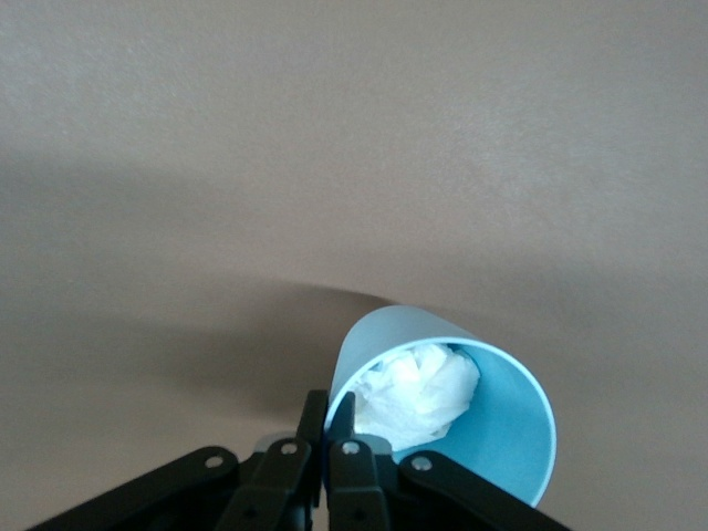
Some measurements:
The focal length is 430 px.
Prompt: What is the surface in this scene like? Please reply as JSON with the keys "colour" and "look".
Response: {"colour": "greyish beige", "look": "plain and smooth"}

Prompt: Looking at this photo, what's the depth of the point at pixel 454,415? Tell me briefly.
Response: Looks like 0.190 m.

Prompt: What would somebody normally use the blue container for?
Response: Holding drinks

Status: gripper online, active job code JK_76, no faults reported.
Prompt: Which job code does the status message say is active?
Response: The active job code is JK_76.

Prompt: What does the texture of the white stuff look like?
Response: It looks soft, crumpled and wrinkled.

